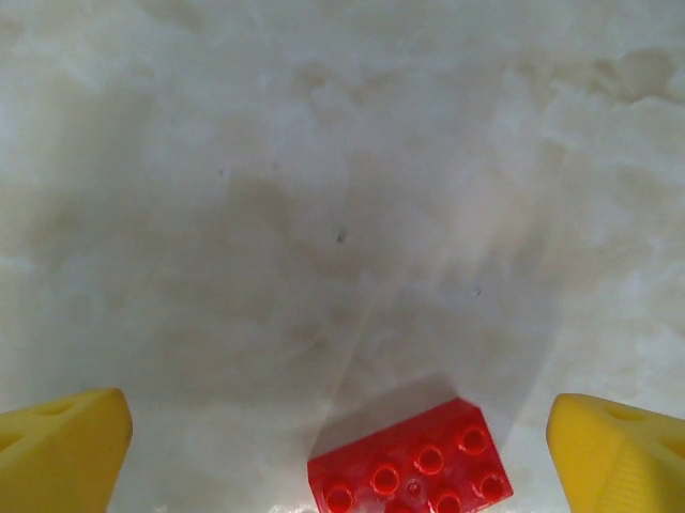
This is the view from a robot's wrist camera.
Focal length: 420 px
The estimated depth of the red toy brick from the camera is 13.9 centimetres.
